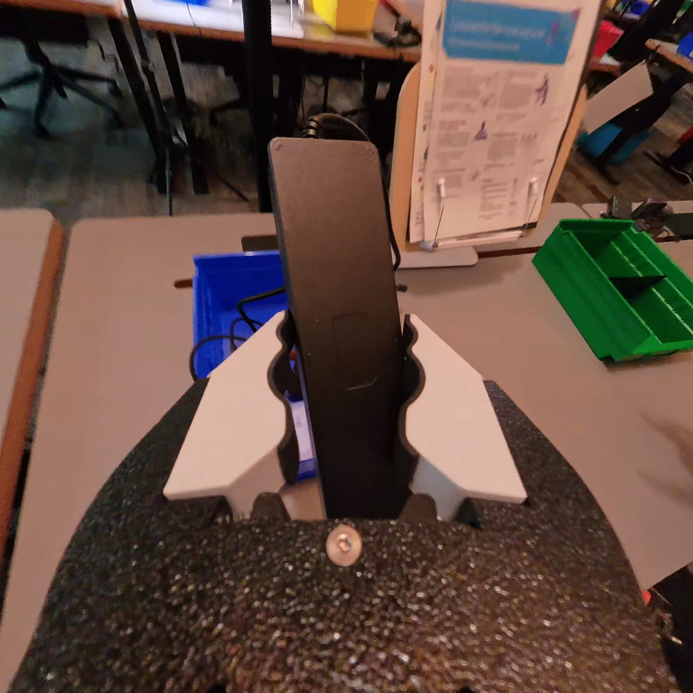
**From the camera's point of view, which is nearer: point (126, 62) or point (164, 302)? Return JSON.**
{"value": "point (164, 302)"}

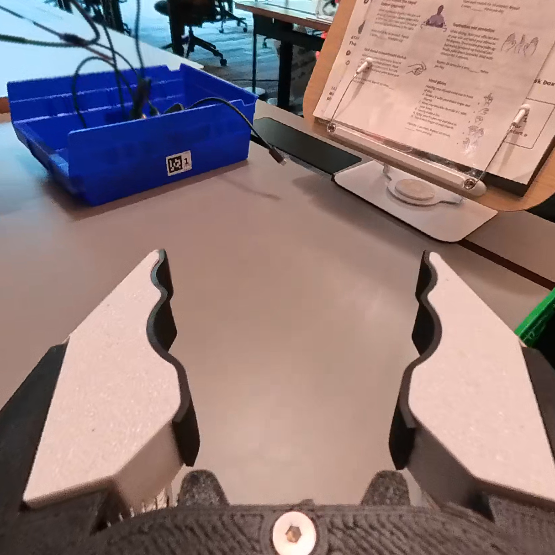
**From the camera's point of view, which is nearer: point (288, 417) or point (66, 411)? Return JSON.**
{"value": "point (66, 411)"}

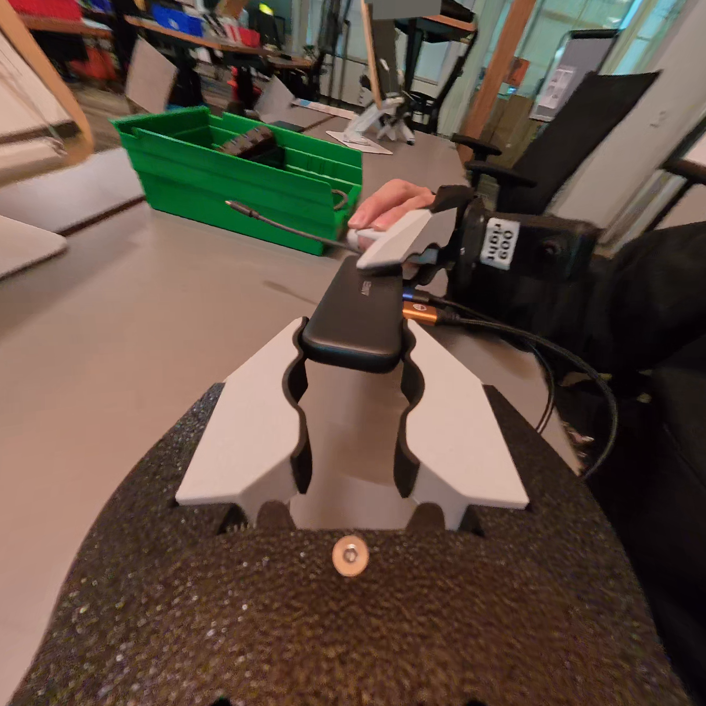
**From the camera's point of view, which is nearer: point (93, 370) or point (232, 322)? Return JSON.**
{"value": "point (93, 370)"}

